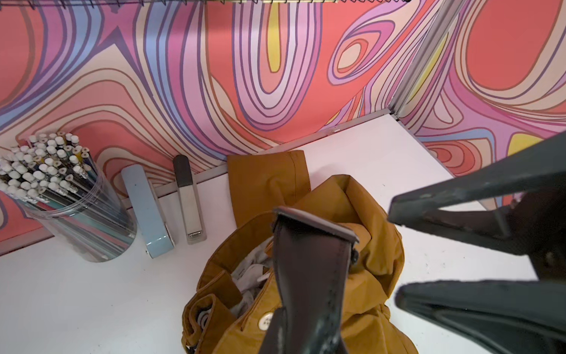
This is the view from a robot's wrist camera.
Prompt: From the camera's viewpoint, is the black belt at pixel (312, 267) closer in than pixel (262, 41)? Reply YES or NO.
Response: YES

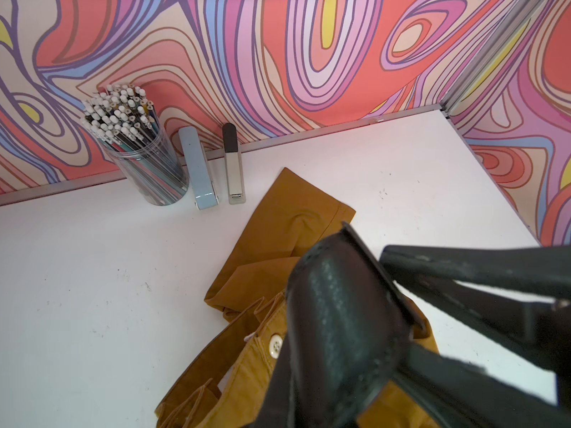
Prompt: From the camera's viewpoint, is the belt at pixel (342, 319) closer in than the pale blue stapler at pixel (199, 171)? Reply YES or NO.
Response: YES

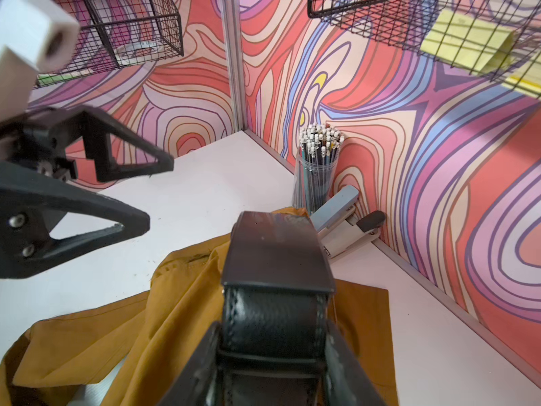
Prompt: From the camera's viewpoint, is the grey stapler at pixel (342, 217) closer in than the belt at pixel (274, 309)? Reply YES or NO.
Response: NO

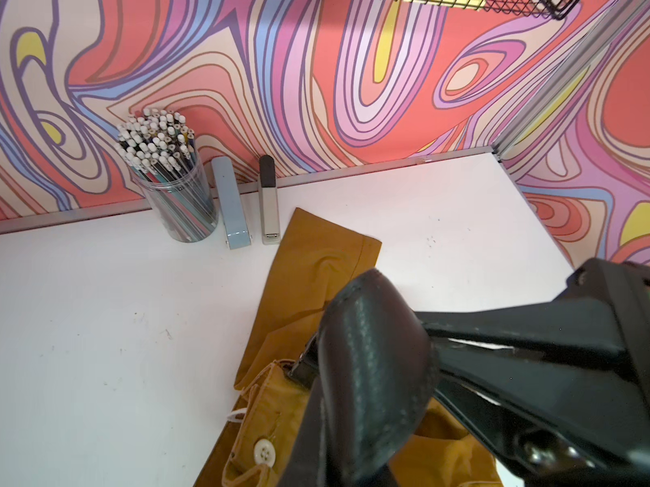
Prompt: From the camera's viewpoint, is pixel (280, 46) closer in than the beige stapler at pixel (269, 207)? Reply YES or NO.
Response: YES

